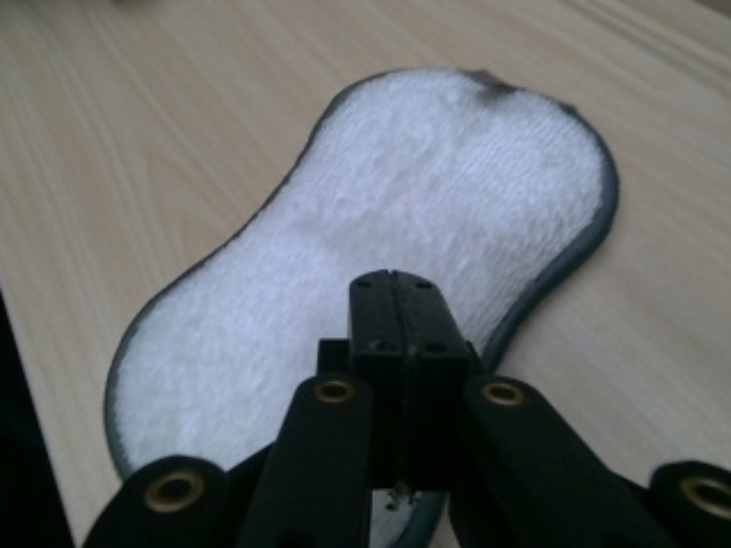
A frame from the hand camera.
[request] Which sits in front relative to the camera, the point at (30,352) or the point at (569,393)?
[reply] the point at (569,393)
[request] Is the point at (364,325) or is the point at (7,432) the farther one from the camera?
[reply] the point at (7,432)
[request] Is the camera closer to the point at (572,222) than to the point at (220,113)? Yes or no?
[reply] yes
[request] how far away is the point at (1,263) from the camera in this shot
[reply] about 6.9 inches
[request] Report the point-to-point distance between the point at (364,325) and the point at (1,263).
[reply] about 6.4 inches
